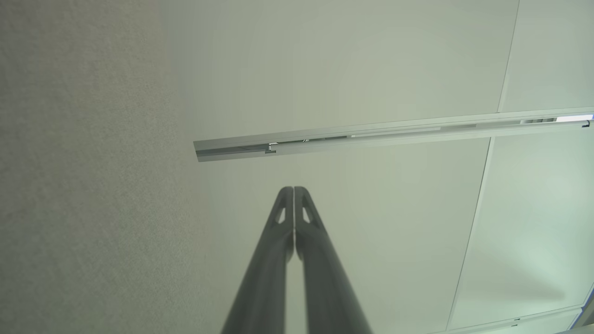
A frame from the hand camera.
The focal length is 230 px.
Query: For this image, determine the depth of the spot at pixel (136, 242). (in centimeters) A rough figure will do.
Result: 20 cm.
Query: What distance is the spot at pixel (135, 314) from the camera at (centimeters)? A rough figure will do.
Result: 19 cm.
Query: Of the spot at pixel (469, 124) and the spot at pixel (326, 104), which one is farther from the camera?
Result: The spot at pixel (469, 124).
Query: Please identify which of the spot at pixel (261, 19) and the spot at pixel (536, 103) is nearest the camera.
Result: The spot at pixel (261, 19).
